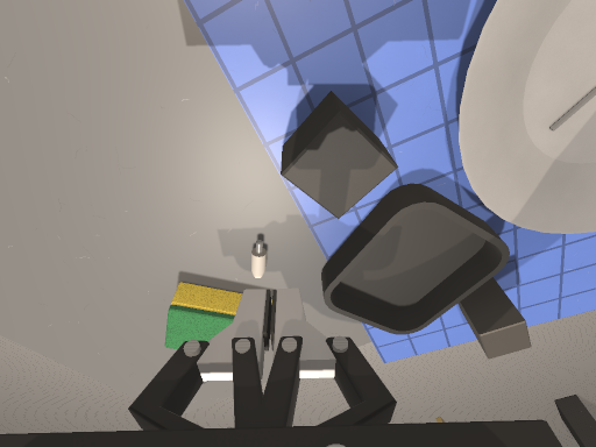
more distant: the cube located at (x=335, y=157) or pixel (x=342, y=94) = pixel (x=342, y=94)
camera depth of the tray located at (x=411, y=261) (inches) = 10
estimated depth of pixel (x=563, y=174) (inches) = 8
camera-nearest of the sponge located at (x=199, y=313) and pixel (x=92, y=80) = pixel (x=92, y=80)
